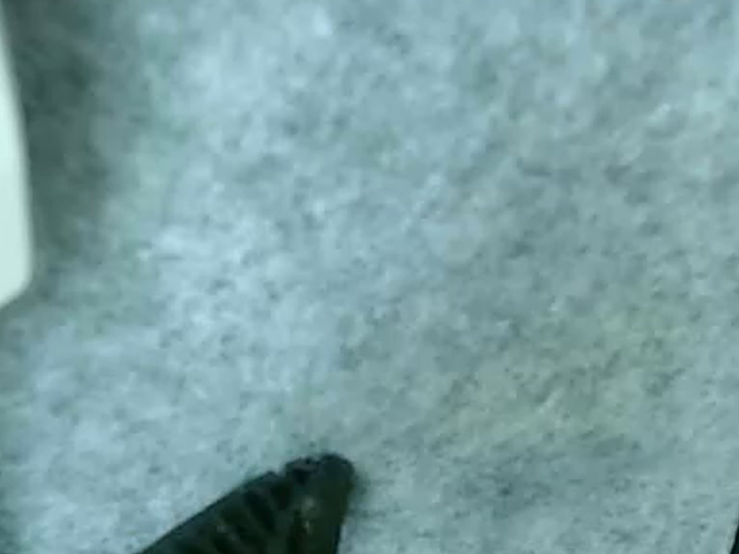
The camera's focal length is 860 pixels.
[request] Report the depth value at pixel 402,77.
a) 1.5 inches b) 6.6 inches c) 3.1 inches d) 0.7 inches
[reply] c)
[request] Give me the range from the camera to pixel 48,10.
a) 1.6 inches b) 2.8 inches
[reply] b)
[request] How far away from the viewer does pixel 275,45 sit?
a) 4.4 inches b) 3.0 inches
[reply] b)
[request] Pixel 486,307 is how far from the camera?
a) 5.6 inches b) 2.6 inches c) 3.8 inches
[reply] c)
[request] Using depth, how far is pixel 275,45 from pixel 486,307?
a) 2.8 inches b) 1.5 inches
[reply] b)
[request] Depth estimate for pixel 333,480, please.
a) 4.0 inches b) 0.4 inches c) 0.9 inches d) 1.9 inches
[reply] a)
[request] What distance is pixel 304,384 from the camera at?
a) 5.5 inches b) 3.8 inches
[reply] b)
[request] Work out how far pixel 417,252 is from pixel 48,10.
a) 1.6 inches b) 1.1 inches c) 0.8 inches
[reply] a)
